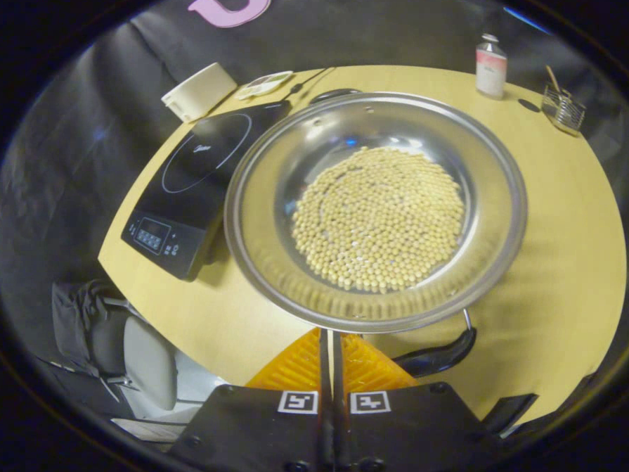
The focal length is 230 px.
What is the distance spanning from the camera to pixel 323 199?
23.5cm

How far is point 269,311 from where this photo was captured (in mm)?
220

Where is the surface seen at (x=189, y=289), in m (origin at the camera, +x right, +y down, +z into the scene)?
(-0.170, 0.080, 0.263)

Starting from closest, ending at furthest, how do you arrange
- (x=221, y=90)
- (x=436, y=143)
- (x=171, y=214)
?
(x=436, y=143) → (x=171, y=214) → (x=221, y=90)

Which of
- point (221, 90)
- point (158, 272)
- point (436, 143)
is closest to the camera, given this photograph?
point (436, 143)

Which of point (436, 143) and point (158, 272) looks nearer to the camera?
point (436, 143)

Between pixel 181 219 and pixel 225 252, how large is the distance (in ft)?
0.245

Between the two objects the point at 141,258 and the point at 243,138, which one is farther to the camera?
the point at 141,258

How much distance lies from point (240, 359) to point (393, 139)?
0.328 meters

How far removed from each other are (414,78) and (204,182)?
0.487m

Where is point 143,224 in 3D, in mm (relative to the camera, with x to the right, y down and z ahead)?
(-267, -21, 275)

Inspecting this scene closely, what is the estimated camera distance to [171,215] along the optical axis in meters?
0.258

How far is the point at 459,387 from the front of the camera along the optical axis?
0.128 meters

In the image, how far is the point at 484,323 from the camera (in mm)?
150

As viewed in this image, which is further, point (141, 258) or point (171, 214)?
point (141, 258)

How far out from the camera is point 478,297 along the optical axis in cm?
10.9

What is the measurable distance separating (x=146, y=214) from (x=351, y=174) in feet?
1.024

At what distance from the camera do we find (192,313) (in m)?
0.245

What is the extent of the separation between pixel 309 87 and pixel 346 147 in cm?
33.8

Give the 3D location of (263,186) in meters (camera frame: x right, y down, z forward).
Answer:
(-0.053, -0.058, 0.225)

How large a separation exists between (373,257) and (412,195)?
8.2cm

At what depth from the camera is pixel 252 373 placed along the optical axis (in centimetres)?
19.3

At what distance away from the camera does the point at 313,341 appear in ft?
0.386
